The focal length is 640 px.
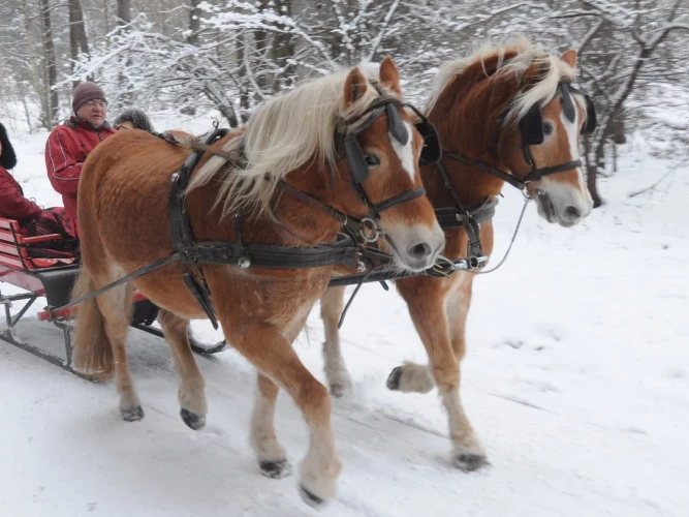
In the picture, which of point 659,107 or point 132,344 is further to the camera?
point 659,107

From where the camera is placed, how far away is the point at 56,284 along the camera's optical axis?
4.04 meters

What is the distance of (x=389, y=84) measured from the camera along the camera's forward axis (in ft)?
7.66

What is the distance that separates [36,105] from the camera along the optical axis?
25.8m

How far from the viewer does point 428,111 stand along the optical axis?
3512 mm

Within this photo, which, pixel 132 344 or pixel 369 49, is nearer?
pixel 132 344

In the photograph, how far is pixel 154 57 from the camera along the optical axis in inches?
303

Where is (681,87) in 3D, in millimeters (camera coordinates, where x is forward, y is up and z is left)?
(7199, 1824, -3571)

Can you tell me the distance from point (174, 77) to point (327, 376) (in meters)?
5.20

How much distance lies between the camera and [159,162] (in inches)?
124

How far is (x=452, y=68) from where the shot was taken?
3.51 m

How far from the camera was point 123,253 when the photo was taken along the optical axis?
126 inches

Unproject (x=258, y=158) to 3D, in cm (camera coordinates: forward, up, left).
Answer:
(243, 38, 33)

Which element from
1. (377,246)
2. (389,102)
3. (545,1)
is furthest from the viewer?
(545,1)

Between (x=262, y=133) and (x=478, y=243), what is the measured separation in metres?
1.32

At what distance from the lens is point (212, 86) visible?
7.94 meters

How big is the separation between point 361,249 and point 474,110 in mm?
1066

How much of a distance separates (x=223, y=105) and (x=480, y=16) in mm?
3207

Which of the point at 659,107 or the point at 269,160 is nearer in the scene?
the point at 269,160

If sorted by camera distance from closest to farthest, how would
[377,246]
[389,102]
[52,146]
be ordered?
[389,102] < [377,246] < [52,146]

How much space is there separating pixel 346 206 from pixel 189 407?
1.66m

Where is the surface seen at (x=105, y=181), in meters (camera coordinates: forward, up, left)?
(3.40, 0.42, 1.30)

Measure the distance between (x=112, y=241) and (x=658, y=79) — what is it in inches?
237
